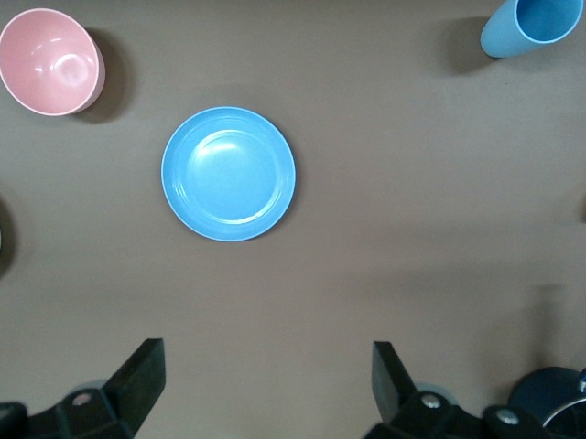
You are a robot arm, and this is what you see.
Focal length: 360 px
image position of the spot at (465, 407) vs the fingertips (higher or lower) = Lower
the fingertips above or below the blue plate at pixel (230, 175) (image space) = Below
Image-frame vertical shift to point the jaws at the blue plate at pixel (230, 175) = Up
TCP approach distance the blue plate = 39.1 cm
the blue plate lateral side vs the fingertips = Left
